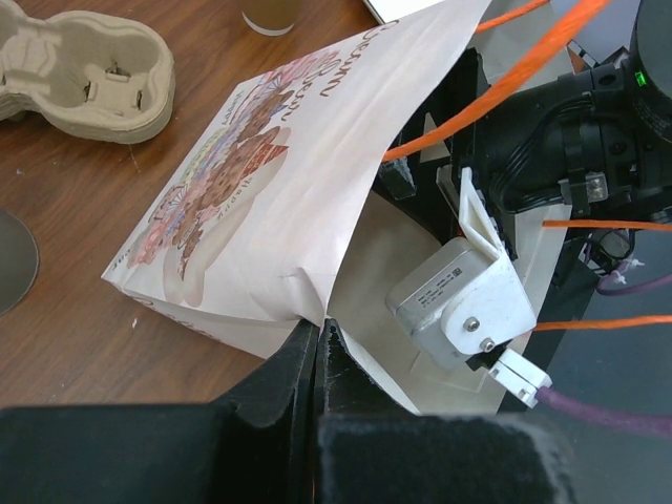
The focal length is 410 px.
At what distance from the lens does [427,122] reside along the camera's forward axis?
0.205m

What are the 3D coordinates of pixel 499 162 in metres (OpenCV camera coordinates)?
(0.071, -0.042, 0.184)

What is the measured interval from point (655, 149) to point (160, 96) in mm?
353

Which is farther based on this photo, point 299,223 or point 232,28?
point 232,28

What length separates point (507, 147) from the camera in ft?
0.596

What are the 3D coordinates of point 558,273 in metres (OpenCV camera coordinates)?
(0.260, 0.022, 0.492)

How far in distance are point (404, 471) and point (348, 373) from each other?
62mm

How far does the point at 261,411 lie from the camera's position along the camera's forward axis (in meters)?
0.069

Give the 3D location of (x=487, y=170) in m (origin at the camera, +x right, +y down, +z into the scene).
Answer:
(0.066, -0.038, 0.185)

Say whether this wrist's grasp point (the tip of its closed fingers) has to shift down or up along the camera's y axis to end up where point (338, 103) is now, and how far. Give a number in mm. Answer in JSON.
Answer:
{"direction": "up", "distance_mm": 93}

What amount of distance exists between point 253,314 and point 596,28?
696 millimetres

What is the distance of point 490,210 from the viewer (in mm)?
183

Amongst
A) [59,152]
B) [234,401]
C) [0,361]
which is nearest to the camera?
[234,401]

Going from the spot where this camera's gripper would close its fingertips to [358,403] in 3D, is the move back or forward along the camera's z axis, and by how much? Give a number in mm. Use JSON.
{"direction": "back", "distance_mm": 73}

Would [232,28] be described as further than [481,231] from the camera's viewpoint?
Yes

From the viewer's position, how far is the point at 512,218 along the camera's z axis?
217 millimetres

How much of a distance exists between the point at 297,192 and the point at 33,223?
0.329m

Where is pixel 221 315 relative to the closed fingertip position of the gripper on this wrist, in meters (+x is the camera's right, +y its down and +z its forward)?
(-0.042, 0.000, 0.020)

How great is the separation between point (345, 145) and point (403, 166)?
2.5cm

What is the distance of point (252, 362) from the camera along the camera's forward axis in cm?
38.8

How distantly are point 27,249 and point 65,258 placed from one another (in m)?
0.028

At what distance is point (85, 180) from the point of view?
382 millimetres

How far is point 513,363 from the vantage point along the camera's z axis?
169mm

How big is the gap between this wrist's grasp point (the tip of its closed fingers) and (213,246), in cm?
6.9

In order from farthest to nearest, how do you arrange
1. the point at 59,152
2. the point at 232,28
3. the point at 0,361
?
the point at 232,28 → the point at 59,152 → the point at 0,361

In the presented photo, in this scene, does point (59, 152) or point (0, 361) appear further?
point (59, 152)

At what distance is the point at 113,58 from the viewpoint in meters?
0.375
